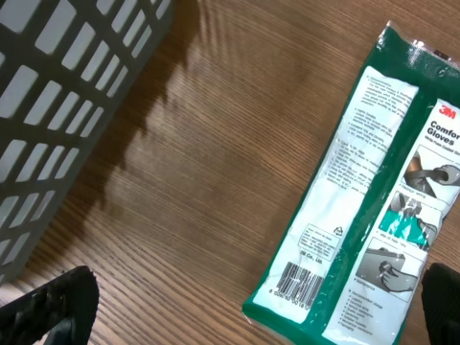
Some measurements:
If this image were displayed mirrored, would the green package show up on the right or left half?
[A] right
[B] left

B

If the green package were moved to the opposite side of the gripper, would it then be to the right of the gripper from the camera's view?
[A] no
[B] yes

A

